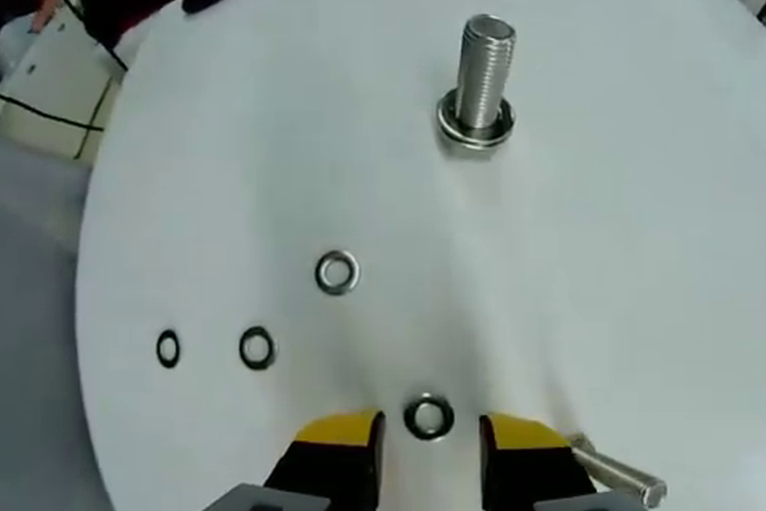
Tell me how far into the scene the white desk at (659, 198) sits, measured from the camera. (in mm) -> 149 millimetres
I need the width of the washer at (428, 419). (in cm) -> 2.0 centimetres
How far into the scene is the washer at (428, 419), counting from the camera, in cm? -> 12.4 centimetres
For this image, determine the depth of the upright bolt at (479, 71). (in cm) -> 10.8 centimetres
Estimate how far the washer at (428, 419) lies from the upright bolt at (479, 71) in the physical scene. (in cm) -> 13.4 centimetres
